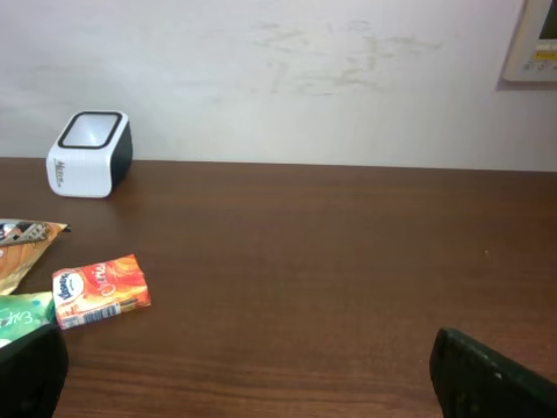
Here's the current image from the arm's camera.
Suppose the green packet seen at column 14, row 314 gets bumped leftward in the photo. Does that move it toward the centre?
No
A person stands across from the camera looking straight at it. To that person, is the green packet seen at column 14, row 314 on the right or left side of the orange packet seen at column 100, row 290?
Right
